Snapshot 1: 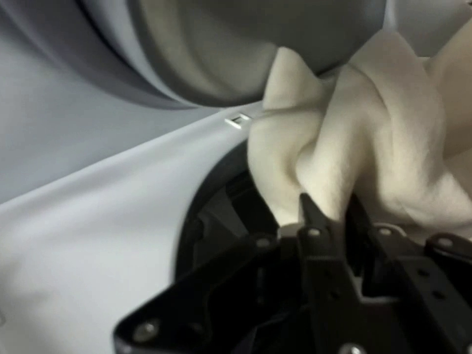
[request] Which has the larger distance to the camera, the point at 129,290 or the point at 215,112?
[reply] The point at 215,112.
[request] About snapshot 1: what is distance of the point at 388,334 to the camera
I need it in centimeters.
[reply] 8.1 cm.
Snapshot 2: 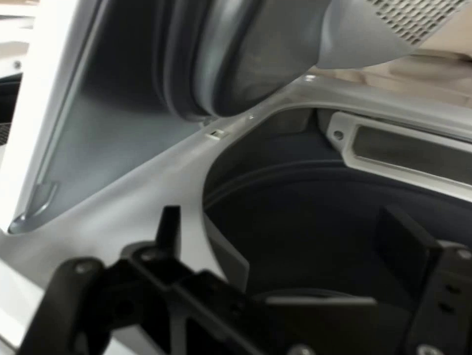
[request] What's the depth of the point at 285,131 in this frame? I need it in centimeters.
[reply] 51.4 cm.
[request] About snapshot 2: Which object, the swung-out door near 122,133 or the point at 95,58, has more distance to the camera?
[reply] The swung-out door near 122,133.
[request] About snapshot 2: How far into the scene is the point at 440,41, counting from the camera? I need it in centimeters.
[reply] 71.6 cm.
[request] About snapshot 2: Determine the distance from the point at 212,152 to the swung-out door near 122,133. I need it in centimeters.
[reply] 16.0 cm.
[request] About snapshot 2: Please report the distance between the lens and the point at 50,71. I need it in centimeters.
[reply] 10.9 cm.
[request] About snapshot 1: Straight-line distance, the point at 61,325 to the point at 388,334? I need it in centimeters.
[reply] 13.7 cm.
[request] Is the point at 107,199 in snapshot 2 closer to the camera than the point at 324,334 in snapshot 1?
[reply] No.
